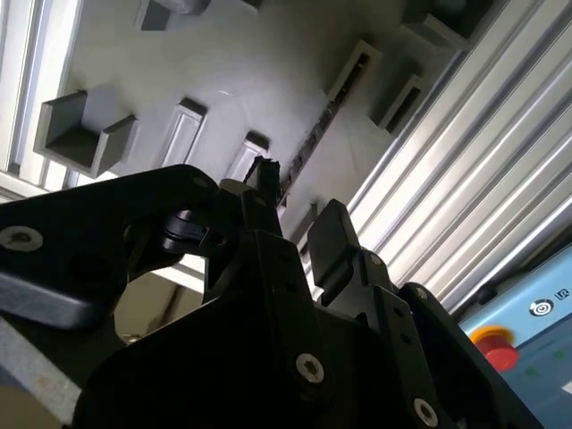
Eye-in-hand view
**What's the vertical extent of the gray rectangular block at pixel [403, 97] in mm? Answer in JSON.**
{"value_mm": 27}

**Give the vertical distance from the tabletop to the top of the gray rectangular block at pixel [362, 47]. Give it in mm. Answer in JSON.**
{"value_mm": 27}

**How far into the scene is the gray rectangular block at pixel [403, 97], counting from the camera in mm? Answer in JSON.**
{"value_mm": 204}

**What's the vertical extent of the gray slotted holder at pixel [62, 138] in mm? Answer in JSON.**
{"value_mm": 36}

